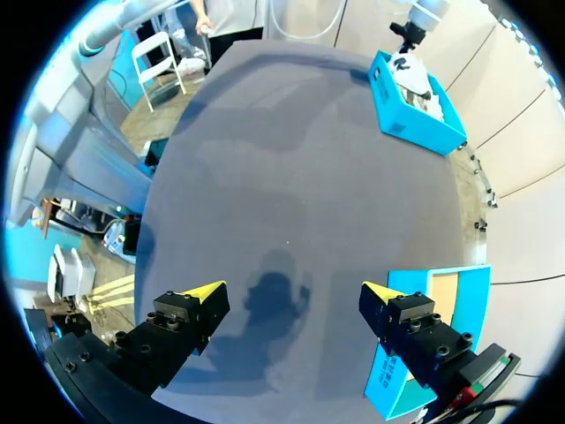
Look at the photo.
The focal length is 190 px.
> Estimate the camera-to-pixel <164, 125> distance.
About 131.5 centimetres.
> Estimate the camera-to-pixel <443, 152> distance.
About 48.3 centimetres.
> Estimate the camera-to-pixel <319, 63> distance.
About 56.8 centimetres.
